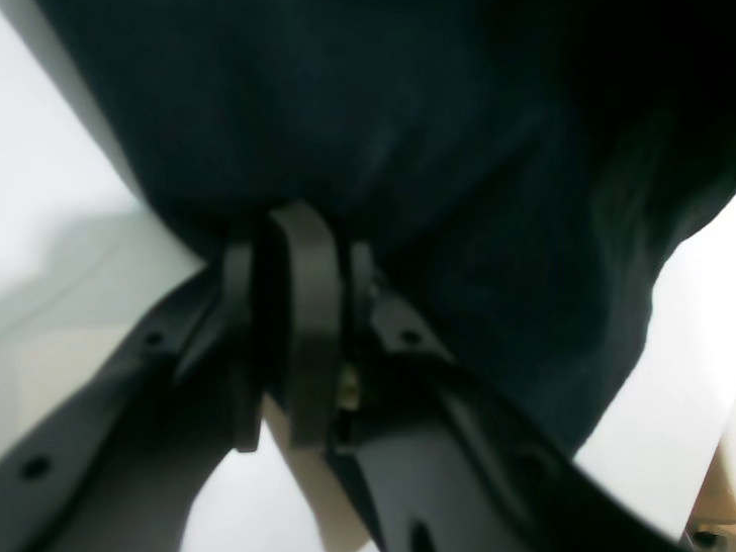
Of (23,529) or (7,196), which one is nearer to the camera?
(23,529)

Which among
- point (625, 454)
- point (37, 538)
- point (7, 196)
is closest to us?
point (37, 538)

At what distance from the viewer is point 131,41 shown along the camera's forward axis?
96mm

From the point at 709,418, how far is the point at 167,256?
274 mm

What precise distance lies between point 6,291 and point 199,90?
0.052 meters

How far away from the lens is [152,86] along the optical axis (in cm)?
9.9

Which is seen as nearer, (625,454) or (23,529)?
(23,529)

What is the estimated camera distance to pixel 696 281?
274mm

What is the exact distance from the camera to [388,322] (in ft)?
0.293

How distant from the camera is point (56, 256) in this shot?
0.098 meters

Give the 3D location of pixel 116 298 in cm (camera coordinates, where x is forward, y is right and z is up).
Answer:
(10.5, -5.1, -0.5)

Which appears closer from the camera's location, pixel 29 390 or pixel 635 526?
pixel 635 526

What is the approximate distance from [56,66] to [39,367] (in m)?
0.056

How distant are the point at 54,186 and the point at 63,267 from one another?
0.015 meters

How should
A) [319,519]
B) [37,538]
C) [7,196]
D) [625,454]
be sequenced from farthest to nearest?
[625,454] → [319,519] → [7,196] → [37,538]

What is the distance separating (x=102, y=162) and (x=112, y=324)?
1.26 inches

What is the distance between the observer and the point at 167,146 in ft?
0.337

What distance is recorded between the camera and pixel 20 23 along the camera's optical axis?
0.092m

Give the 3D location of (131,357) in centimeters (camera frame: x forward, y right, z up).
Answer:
(7.4, -3.4, -1.2)

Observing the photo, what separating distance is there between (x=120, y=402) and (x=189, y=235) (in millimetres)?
49

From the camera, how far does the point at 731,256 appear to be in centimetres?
30.4

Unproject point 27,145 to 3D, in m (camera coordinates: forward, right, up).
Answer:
(0.094, -0.063, 0.024)

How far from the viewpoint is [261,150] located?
10.9 centimetres
